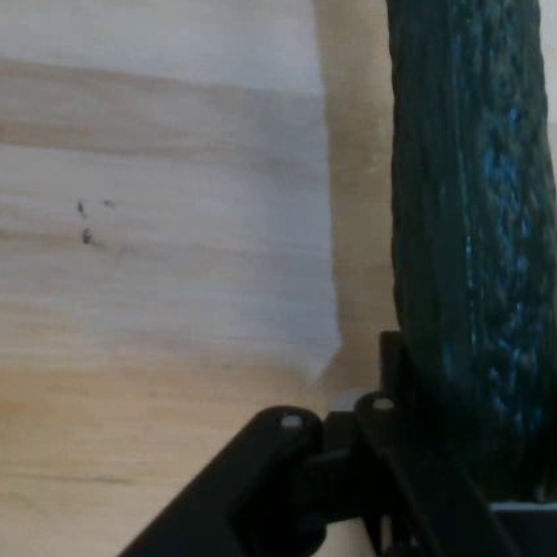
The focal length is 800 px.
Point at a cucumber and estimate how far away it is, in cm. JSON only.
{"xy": [477, 236], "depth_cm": 15.2}
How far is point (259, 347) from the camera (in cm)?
23.1
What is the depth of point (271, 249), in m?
0.237
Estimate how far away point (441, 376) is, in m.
0.153
